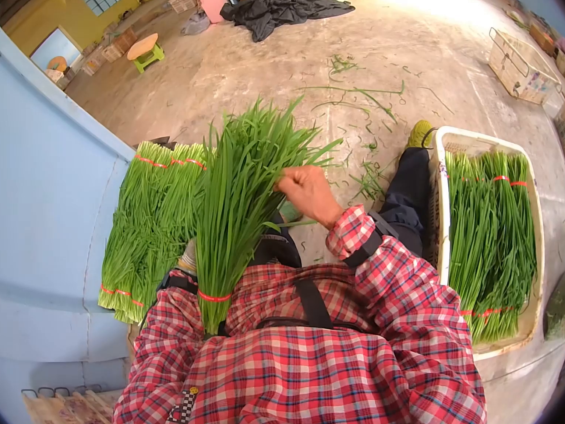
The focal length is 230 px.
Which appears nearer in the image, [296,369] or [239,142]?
[296,369]

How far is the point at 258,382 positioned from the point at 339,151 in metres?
0.928

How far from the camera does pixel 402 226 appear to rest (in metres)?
0.552

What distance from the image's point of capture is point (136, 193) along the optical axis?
0.843m

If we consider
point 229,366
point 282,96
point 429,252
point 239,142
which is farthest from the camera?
point 282,96

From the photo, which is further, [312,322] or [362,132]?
[362,132]

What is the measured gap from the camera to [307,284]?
375mm

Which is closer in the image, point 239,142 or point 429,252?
point 239,142

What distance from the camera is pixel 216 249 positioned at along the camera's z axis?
14.59 inches

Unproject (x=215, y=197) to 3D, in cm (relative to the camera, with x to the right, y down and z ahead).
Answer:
(-11.3, -2.4, 36.7)

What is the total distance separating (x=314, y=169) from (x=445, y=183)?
16.22 inches

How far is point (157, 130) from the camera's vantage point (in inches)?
51.59

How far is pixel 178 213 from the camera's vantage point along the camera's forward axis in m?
0.810

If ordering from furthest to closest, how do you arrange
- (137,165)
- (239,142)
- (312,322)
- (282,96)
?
(282,96) > (137,165) > (239,142) > (312,322)

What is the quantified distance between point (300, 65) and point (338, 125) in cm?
57.2

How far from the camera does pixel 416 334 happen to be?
20.5cm

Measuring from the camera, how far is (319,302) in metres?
0.320

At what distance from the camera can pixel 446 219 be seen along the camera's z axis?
0.456 metres

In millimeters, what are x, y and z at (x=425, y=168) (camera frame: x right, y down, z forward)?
(502, -143, 664)

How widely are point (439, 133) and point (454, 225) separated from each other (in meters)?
0.264

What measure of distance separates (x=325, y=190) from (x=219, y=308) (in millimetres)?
297

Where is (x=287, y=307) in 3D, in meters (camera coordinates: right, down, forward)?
(0.008, 0.146, 0.326)

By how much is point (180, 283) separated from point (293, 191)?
11.59 inches
